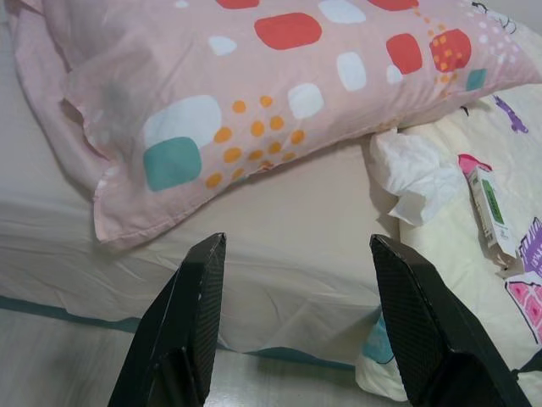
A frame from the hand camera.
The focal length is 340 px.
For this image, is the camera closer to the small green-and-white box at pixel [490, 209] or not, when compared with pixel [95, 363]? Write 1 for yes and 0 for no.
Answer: 1
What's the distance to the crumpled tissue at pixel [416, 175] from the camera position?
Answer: Estimated at 41.5 centimetres.
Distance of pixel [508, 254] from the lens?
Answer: 39.2 centimetres.
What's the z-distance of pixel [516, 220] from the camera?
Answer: It's roughly 48.3 centimetres from the lens.
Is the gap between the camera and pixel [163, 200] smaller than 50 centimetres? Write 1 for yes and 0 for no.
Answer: 1
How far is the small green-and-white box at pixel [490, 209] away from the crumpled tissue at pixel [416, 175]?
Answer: The distance is about 11.1 centimetres.
